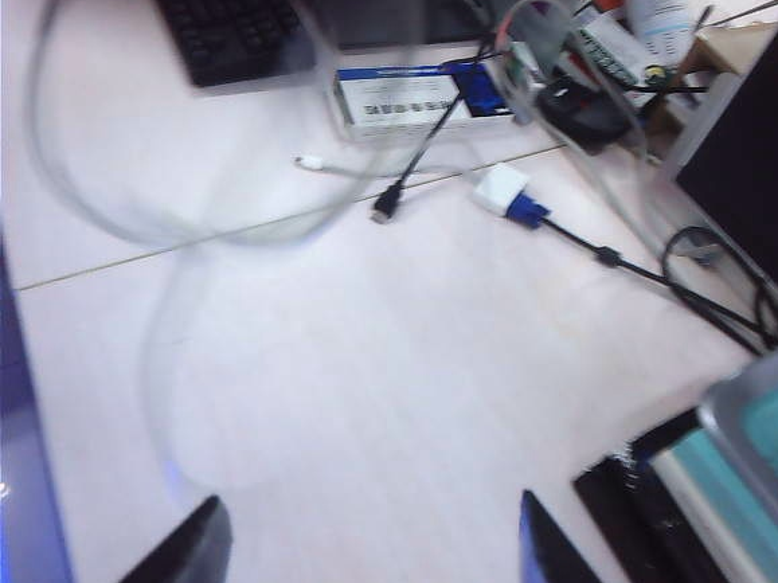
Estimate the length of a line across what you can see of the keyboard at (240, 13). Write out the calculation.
True span: about 14.1 cm
Edge pixels: (168, 25), (290, 5)
Apparent span = sqrt((290 - 168)^2 + (25 - 5)^2) = 124 px
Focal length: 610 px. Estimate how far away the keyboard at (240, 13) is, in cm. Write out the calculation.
Distance from the camera = focal length * true span / apparent span = 610 * 14.1 / 124 = 69.4 cm
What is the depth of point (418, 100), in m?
0.684
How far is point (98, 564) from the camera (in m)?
0.380
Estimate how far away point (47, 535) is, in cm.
38.5
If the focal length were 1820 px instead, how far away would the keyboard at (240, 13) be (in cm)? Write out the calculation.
Distance from the camera = focal length * true span / apparent span = 1820 * 14.1 / 124 = 207.0 cm
